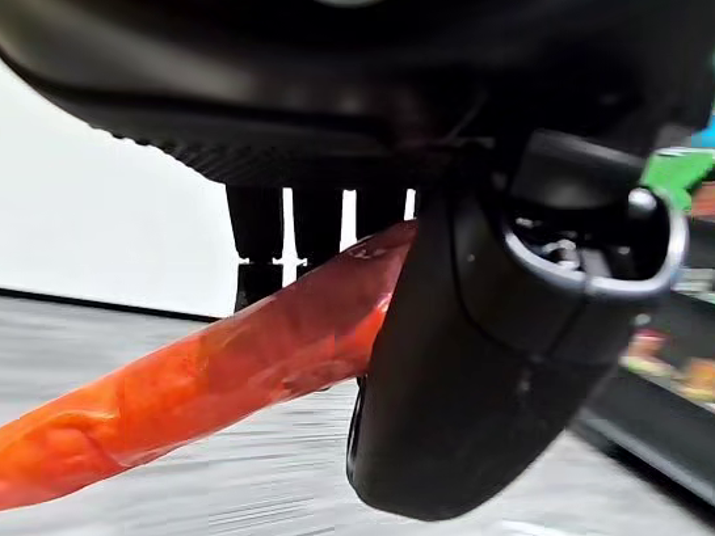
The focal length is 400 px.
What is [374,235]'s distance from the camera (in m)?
0.10

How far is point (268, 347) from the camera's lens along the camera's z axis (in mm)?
98

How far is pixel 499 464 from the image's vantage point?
7.3 centimetres

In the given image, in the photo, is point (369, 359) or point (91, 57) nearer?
point (91, 57)

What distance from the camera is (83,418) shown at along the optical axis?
98 mm

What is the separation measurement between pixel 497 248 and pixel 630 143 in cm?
2.2

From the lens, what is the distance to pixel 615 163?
5.2 centimetres

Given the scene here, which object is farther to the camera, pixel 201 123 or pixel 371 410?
pixel 371 410

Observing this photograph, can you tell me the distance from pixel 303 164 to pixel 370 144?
15mm

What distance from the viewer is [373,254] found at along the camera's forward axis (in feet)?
0.34

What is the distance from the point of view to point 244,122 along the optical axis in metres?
0.06

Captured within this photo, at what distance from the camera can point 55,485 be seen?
9.9cm

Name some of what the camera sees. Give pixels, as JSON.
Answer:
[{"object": "orange carrot", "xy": [189, 384]}]

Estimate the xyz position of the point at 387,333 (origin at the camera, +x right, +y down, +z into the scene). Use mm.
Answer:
(6, 13, 76)

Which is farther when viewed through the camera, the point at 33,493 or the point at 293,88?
the point at 33,493

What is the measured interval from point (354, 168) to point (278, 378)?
0.06 meters

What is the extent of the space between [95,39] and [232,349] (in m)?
0.07

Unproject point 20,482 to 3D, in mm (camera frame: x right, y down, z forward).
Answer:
(-86, 55, 97)
